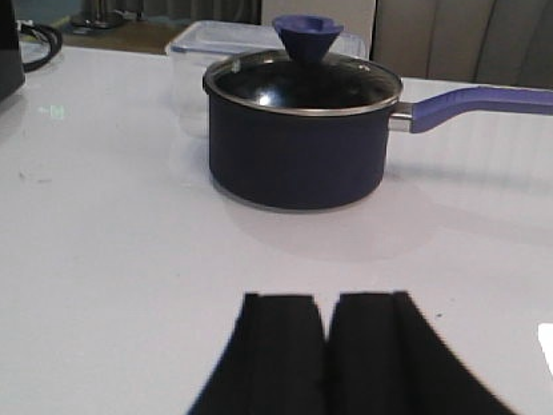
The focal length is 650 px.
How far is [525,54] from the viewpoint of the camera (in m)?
1.474

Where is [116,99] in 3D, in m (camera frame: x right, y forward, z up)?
(-0.183, 0.761, 0.124)

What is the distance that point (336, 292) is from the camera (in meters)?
0.449

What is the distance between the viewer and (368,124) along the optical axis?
0.522 m

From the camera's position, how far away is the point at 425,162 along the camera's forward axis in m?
0.651

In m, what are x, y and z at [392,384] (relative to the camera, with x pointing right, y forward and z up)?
(0.016, 0.092, -0.024)

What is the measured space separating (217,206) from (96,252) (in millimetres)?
110

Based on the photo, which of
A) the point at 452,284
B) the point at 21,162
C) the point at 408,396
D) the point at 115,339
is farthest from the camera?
the point at 21,162

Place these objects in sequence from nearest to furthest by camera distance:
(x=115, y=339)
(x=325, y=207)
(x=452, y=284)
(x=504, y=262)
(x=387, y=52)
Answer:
(x=115, y=339), (x=452, y=284), (x=504, y=262), (x=325, y=207), (x=387, y=52)

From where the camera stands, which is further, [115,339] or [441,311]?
[441,311]

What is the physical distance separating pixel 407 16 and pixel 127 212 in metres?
1.202

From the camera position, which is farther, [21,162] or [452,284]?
[21,162]

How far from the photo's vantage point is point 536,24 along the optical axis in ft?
4.746

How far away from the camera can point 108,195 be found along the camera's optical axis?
55.6 cm

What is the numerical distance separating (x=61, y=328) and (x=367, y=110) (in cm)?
27.0

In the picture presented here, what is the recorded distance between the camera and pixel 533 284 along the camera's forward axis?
0.471 meters

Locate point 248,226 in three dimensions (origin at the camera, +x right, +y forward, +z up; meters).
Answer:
(-0.022, 0.523, -0.015)

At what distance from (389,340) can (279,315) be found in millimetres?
18

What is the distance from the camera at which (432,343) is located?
9.8 cm

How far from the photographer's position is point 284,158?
519mm

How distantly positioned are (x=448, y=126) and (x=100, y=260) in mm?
442

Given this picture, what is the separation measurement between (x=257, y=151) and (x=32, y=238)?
0.178m

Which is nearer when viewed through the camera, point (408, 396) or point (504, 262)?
point (408, 396)
